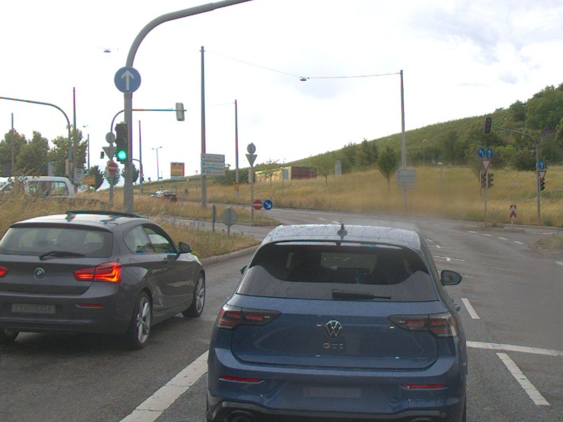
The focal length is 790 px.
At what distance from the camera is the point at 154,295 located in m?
9.12

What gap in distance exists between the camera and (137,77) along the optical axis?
18.2 metres

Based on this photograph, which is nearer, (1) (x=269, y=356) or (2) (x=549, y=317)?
(1) (x=269, y=356)

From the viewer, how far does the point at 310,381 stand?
4.78m

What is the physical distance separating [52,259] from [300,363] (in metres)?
4.38

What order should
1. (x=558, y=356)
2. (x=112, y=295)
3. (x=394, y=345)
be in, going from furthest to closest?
(x=558, y=356), (x=112, y=295), (x=394, y=345)

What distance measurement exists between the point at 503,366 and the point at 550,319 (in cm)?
433

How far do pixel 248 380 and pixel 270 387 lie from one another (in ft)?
1.07

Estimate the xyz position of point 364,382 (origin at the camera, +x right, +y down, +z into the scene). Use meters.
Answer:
(0.50, 0.98, 4.71)

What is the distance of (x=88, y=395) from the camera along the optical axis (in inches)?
266

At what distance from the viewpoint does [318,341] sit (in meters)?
4.75

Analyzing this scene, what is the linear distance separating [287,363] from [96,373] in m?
3.37

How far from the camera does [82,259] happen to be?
834cm

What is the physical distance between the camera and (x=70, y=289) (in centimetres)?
826

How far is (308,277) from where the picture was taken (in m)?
5.05

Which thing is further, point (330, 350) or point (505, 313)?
point (505, 313)

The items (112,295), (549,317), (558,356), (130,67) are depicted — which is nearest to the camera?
(112,295)

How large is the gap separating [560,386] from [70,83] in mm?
13677

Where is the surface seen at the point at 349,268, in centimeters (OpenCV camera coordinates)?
(42, 34, 493)

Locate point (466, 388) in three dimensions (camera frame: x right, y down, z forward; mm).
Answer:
(1096, 1003, 4599)

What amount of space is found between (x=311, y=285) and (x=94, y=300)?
4129mm

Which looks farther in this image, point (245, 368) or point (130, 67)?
point (130, 67)

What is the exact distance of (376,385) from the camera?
4646mm
